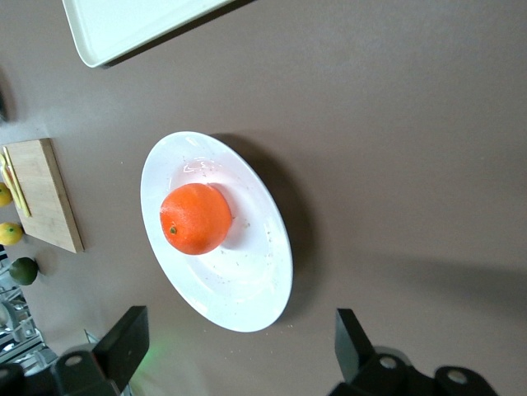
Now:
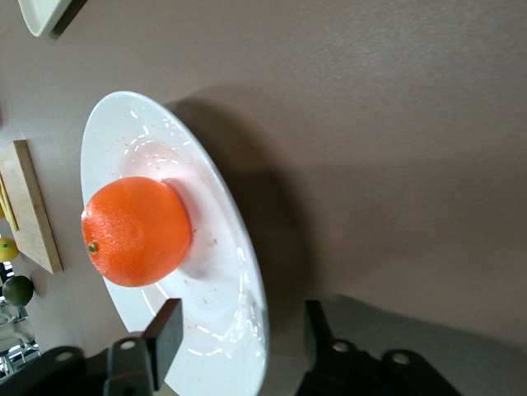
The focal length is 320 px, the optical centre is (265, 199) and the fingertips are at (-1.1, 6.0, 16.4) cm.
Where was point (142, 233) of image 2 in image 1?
[208, 220]
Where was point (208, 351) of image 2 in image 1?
[238, 298]
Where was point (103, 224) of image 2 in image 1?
[183, 216]
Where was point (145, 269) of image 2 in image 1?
[208, 243]
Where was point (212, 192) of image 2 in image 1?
[248, 194]
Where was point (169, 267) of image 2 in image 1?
[219, 242]
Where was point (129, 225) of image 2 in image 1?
[200, 216]
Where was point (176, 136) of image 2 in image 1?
[226, 158]
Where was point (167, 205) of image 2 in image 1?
[218, 201]
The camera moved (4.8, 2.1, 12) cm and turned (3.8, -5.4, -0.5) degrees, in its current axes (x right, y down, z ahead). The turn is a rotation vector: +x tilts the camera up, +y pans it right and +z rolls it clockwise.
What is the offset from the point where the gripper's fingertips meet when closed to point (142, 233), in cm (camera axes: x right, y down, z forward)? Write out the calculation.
In image 1: (208, 220)
Lens distortion: small
Without the rotation = (208, 220) rotated by (-3.8, 5.4, 0.5) degrees = (238, 241)
Parallax in x = 238 - 142 = 96 px
Pixels from centre = 238 - 265 = -27 px
Depth = (focal length × move right - pixels from centre × move ahead) / parallax = (320 × 4.8 - (-27) × 12) / 96 = (1536 - (-324)) / 96 = 1860 / 96 = 19.4 cm
Right of the camera = (x - centre x) × depth / focal length = (142 - 265) × 19.4 / 320 = -7.5 cm
Down from the camera = (y - centre y) × depth / focal length = (233 - 199) × 19.4 / 320 = 2.1 cm
Offset = (right, down, depth) - fingertips = (-7.5, 2.1, 19.4) - (-1.1, 6.0, 16.4) = (-6.4, -3.9, 3.0) cm
Between the fingers? no
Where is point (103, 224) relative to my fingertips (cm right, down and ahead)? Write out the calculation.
In image 1: (183, 216)
Lens distortion: small
Without the rotation = (183, 216) rotated by (-3.8, 5.4, 0.5) degrees = (214, 236)
Parallax in x = 214 - 103 = 111 px
Pixels from centre = 214 - 265 = -51 px
Depth = (focal length × move right - pixels from centre × move ahead) / parallax = (320 × 4.8 - (-51) × 12) / 111 = (1536 - (-612)) / 111 = 2148 / 111 = 19.4 cm
Right of the camera = (x - centre x) × depth / focal length = (103 - 265) × 19.4 / 320 = -9.8 cm
Down from the camera = (y - centre y) × depth / focal length = (224 - 199) × 19.4 / 320 = 1.5 cm
Offset = (right, down, depth) - fingertips = (-9.8, 1.5, 19.4) - (-1.1, 6.0, 16.4) = (-8.7, -4.5, 3.0) cm
Between the fingers? no
